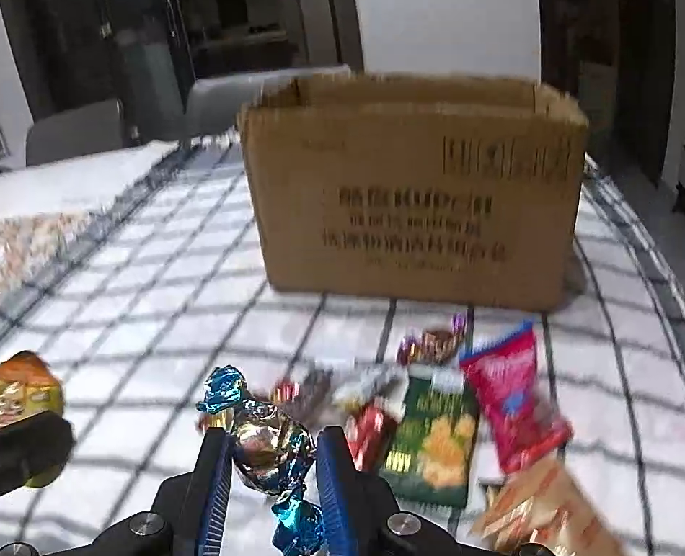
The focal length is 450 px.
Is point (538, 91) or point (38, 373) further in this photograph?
point (538, 91)

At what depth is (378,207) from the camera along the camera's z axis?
0.985 feet

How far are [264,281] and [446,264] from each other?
0.526 feet

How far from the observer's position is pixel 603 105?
285.4 cm

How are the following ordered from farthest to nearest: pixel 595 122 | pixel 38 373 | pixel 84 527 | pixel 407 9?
1. pixel 595 122
2. pixel 407 9
3. pixel 84 527
4. pixel 38 373

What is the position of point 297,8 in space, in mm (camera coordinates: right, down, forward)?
(-134, -1065, 1511)

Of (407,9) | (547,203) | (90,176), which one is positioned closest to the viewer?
(547,203)

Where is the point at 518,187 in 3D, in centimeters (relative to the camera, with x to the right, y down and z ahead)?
(11.4, -5.9, 26.8)

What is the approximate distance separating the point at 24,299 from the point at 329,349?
0.355m

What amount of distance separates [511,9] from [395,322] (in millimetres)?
1323

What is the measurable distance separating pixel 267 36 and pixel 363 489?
3534 mm

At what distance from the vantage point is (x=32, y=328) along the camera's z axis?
0.357 meters

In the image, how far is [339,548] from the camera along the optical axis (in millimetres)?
76

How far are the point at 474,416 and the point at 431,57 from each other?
4.485 ft

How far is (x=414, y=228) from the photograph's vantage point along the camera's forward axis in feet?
0.997

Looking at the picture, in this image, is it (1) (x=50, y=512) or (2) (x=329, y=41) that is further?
(2) (x=329, y=41)

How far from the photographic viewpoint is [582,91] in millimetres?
2858

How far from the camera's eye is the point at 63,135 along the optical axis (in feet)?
2.982

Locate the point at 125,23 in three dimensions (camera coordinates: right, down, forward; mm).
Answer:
(-853, -1106, 1483)

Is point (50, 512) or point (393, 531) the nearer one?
point (393, 531)

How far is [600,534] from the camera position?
143 millimetres

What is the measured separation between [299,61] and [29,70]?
1298mm

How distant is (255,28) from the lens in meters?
3.379
